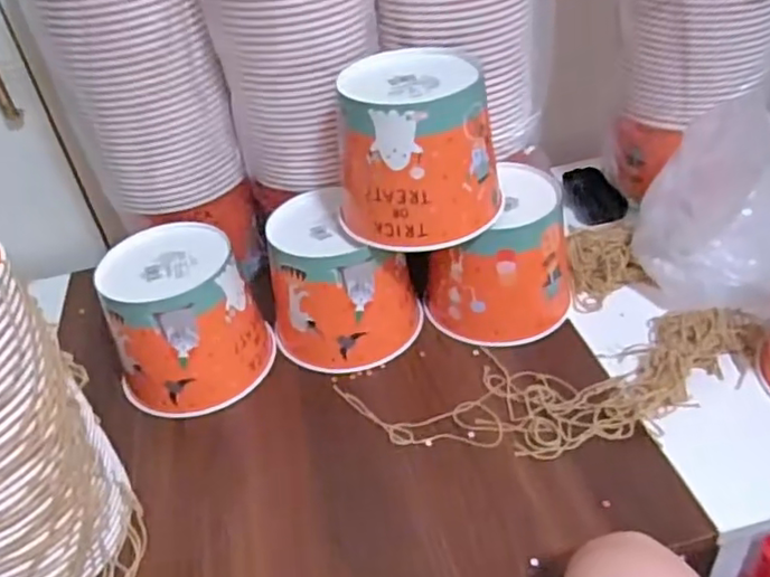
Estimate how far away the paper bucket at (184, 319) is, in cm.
69.0
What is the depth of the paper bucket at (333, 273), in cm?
72.0
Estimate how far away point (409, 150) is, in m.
0.575
